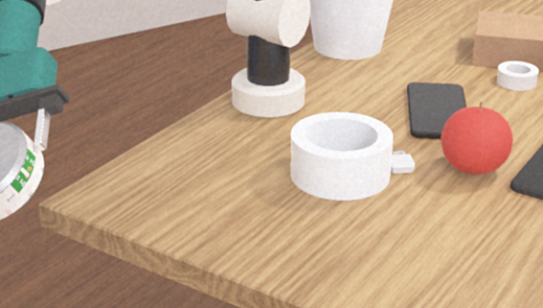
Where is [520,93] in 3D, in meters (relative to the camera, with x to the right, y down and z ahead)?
(0.315, -0.076, 1.184)

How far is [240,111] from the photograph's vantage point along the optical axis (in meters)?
1.129

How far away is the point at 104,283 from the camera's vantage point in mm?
2381

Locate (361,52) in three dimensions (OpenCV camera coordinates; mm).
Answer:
(122, -138, 1277)

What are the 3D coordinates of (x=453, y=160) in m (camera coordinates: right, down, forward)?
(0.190, 0.007, 0.981)

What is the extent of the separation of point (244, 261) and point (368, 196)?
0.169m

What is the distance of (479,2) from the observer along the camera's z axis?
1493 mm

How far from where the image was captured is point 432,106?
113.1cm

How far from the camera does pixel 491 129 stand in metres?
0.960

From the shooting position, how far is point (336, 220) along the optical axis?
3.012 feet

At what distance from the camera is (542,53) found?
123.4 cm

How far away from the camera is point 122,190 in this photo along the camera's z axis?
0.968m

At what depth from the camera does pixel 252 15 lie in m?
1.072
